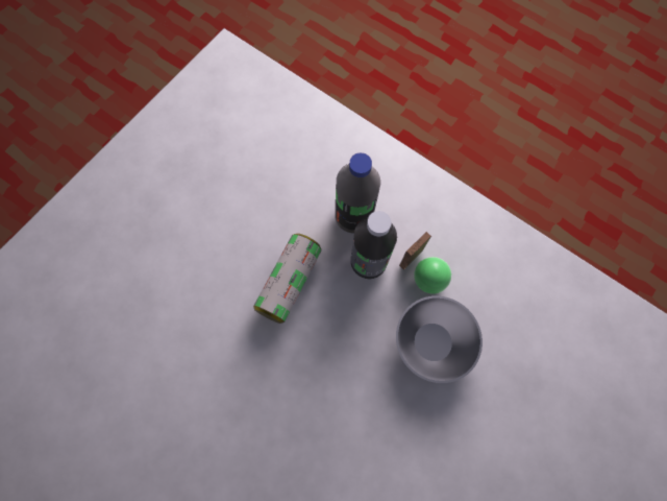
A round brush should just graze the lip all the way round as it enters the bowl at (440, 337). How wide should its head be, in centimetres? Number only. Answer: 12
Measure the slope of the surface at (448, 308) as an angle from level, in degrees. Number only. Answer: 57
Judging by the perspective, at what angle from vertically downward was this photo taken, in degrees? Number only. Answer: 18
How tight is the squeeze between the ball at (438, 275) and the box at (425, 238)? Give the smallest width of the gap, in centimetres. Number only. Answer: 1
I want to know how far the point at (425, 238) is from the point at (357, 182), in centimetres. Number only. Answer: 14
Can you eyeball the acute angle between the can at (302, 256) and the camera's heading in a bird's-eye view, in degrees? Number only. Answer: 24
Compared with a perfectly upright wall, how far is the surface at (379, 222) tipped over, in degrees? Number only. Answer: 90
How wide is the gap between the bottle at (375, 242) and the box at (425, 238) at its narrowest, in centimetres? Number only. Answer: 2
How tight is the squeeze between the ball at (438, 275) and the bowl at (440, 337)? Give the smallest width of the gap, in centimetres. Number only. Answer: 1
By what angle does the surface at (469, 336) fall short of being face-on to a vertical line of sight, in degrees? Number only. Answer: 55
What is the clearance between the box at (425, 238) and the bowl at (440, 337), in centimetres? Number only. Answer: 6
